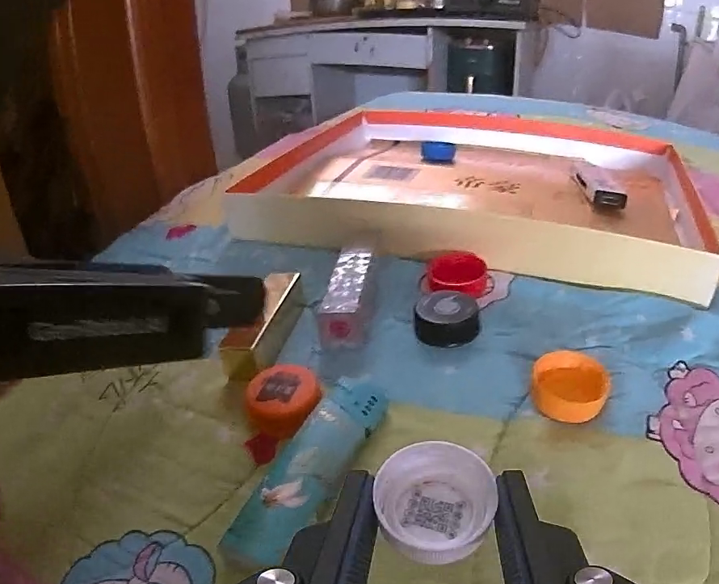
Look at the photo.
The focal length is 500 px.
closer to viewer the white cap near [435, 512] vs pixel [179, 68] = white cap near [435, 512]
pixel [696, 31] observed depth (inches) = 61
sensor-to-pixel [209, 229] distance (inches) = 14
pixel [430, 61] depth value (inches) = 67
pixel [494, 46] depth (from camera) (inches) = 65
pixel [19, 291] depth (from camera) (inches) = 3
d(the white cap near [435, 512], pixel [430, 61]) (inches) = 73
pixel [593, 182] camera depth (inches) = 13
